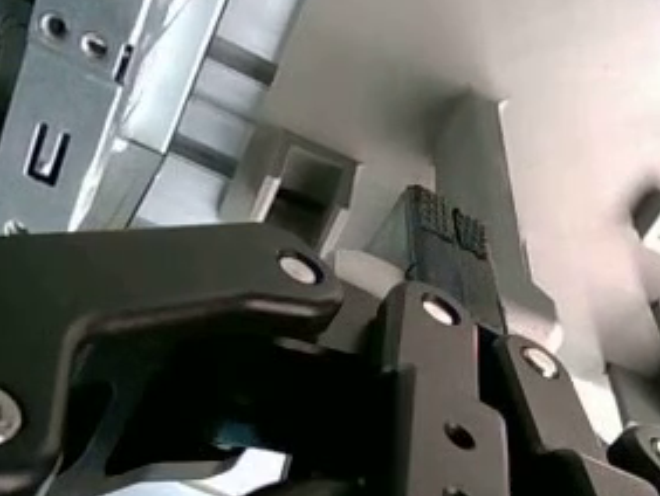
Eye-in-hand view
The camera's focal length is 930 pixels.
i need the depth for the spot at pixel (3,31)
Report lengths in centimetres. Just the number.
17
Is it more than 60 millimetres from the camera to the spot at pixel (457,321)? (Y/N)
Y
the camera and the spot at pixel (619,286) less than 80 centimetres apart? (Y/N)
Y
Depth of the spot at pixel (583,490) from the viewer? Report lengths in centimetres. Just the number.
10
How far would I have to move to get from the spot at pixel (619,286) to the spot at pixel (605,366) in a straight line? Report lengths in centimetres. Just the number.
4
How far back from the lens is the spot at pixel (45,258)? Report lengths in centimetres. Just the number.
10
